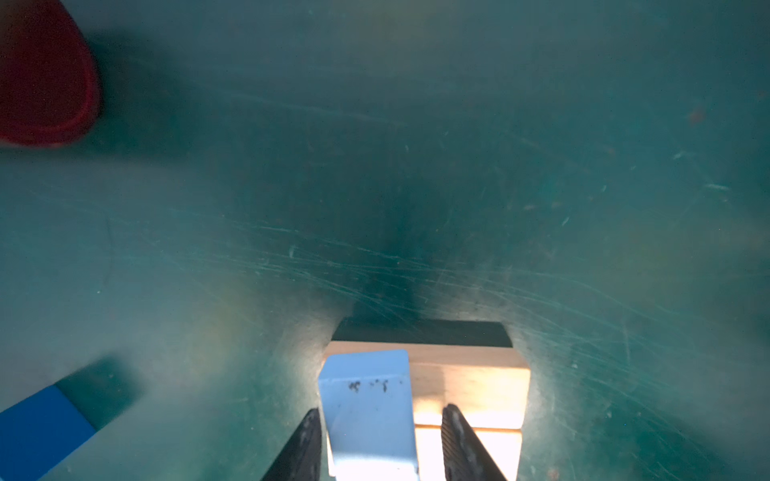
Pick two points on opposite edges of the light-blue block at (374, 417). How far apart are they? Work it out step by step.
Actual size ~ 2.7 cm
Edges: (324, 422), (412, 414)
Size in the image = sqrt((412 - 324)**2 + (422 - 414)**2) = 88 px
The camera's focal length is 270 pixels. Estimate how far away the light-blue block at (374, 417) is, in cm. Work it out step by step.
Distance = focal length * actual size / size in the image = 270 * 2.7 / 88 = 8.3 cm
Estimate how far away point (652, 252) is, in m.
0.097
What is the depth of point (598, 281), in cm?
10.1
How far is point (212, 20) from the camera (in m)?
0.090
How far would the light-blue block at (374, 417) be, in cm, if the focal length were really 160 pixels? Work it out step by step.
Distance = focal length * actual size / size in the image = 160 * 2.7 / 88 = 4.9 cm
